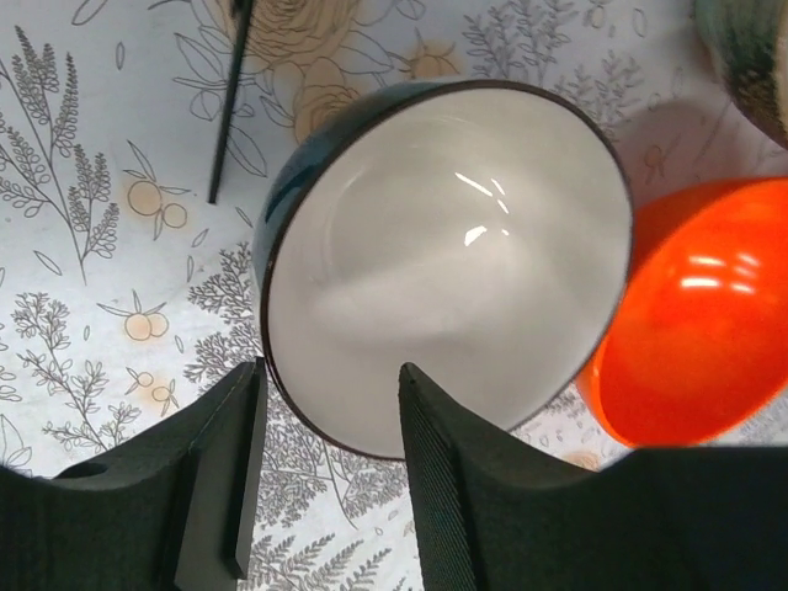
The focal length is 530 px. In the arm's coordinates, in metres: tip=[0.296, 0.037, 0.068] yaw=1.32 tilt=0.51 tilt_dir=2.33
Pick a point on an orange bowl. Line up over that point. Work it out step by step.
Orange bowl: pixel (743, 255)
Where the gripper would land: (316, 342)
Offset right in the picture: about 0.174 m
Offset up in the picture: about 0.009 m
Picture right, in the arm's axes = (cos(yaw), sin(yaw)) = (cos(1.32), sin(1.32)) = (0.248, 0.969)
Picture up, in the arm's axes = (-sin(yaw), cos(yaw)) = (-0.969, 0.248)
Move = offset right * picture right + offset up * picture up = 0.174 * (0.248, 0.969) + 0.009 * (-0.969, 0.248) = (0.034, 0.171) m
Goal = tip + move = (0.296, 0.037) + (0.034, 0.171) = (0.330, 0.208) m
Length of the move = sqrt(0.034^2 + 0.171^2) = 0.174 m
Lined up already (within 0.02 m)? 0.174 >= 0.02, so no
